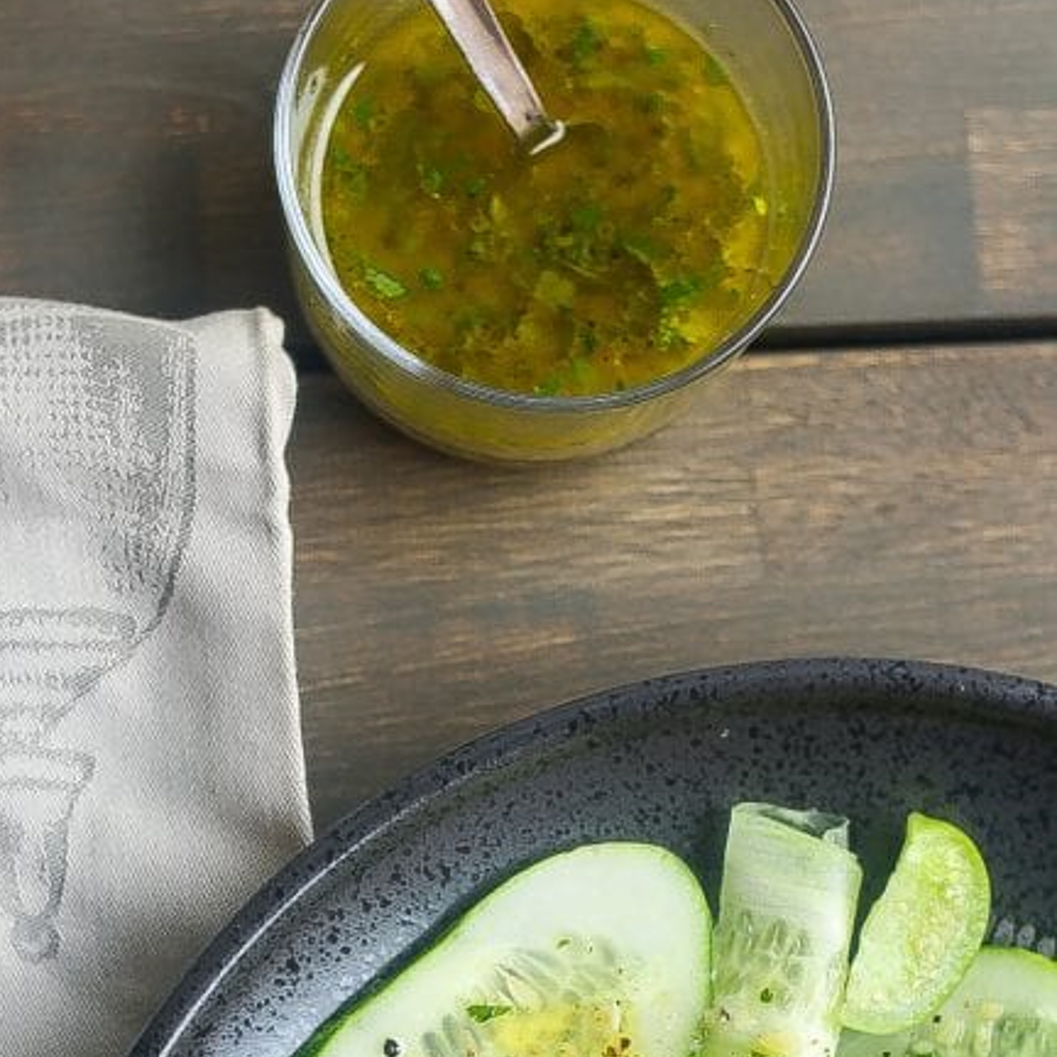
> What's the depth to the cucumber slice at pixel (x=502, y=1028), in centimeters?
~50 cm
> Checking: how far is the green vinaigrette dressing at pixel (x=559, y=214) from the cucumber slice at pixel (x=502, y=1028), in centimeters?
~14 cm
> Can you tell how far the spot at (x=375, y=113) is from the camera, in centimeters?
~53 cm
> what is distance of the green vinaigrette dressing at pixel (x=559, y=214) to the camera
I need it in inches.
~21 in
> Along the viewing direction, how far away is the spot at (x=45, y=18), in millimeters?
~556 mm
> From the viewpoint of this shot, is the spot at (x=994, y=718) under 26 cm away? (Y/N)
N
